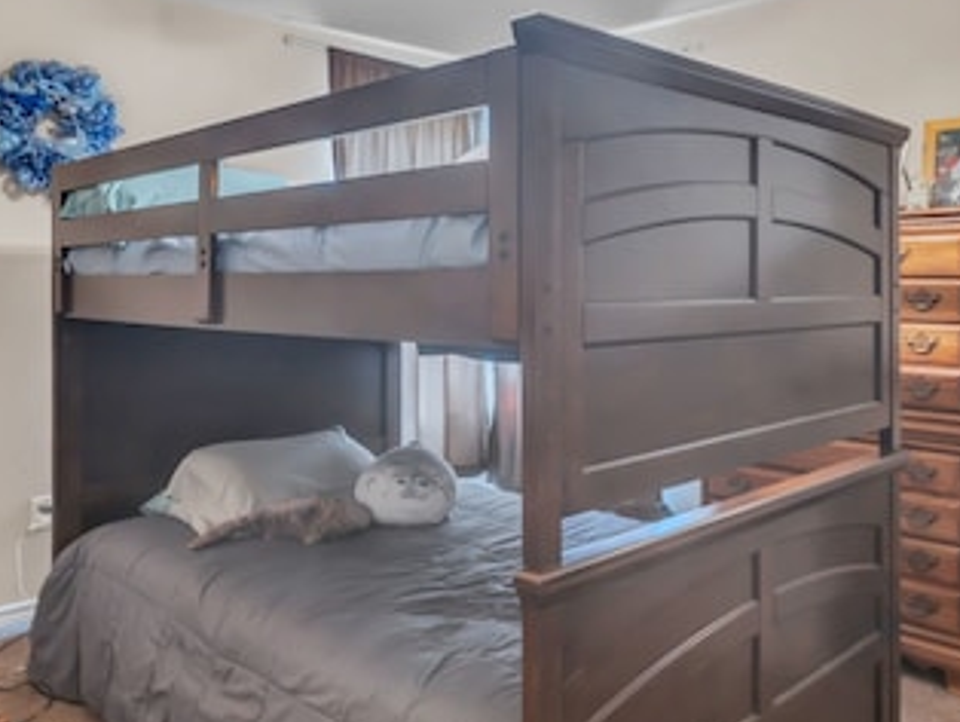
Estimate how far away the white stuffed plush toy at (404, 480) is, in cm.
253.1
